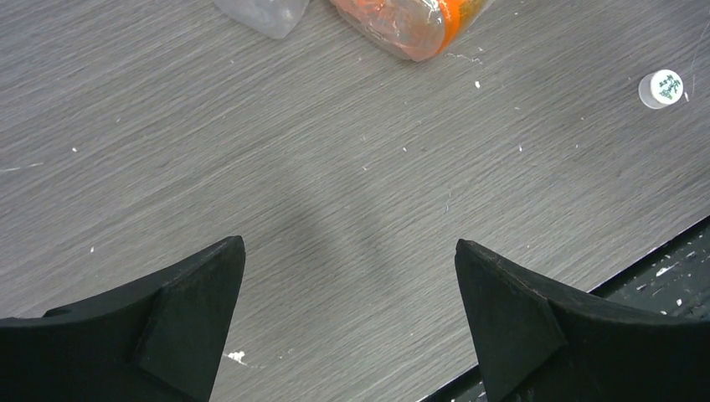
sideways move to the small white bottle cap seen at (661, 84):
0.26 m right.
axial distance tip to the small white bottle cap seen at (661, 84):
0.18 m.
